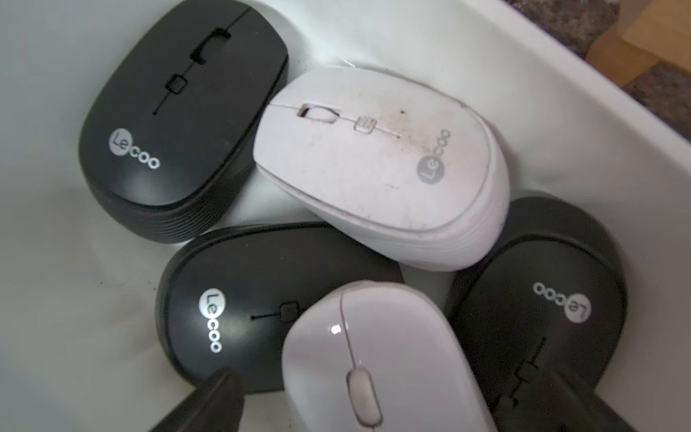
1. Depth reading at the surface at (220,411) (cm)?
9.3
2. How far does the camera sit from the surface at (142,200) (cm)?
13.1
3. Find the depth of the surface at (133,275). Use cm.
16.8
4. What distance separates the surface at (160,326) from the camera (cm)?
13.0
5. dist the surface at (220,411) to the surface at (142,200) (cm)?
7.7
6. Depth reading at the surface at (379,308) (cm)?
9.6
7. Determine the distance from the surface at (133,275) to the surface at (376,186). Use cm.
12.8
